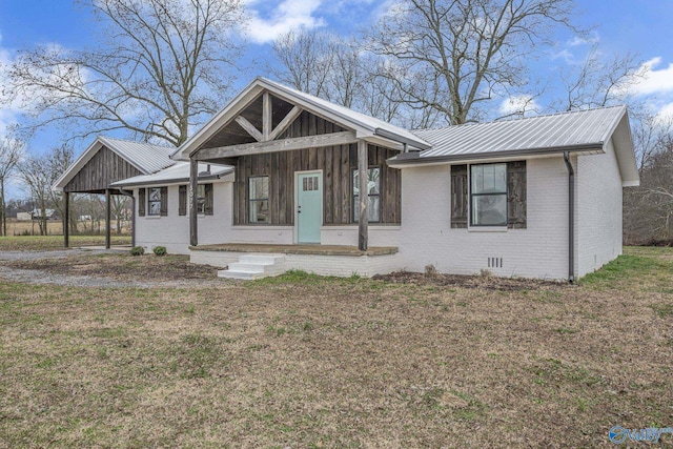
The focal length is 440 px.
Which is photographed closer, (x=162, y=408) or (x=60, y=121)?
(x=162, y=408)

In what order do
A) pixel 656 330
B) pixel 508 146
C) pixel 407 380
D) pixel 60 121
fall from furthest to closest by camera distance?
1. pixel 60 121
2. pixel 508 146
3. pixel 656 330
4. pixel 407 380

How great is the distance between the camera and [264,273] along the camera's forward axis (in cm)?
962

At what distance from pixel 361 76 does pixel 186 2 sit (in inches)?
428

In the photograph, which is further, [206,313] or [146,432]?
[206,313]

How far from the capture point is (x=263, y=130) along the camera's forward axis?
1048 centimetres

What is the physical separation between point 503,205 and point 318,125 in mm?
4881

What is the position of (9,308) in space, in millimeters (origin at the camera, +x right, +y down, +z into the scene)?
(-4625, 1192, 6285)

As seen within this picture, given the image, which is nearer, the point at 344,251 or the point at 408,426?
the point at 408,426

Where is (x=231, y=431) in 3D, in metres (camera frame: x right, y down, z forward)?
(-0.65, 1.29, 2.76)

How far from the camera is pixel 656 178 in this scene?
22422mm

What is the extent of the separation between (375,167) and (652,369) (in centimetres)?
785

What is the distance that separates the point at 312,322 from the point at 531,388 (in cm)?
272

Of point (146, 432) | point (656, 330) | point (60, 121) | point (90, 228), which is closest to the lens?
point (146, 432)

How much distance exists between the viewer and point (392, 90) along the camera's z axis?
2461 centimetres

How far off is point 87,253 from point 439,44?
19393mm

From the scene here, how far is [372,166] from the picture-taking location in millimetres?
11031

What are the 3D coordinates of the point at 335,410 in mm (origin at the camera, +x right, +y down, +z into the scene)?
(-4, 1276, 3041)

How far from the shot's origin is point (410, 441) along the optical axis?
2.65 metres

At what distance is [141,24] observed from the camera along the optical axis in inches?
969

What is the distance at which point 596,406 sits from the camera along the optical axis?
3100mm

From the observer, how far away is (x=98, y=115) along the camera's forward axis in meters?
24.1

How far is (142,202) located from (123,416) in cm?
1529
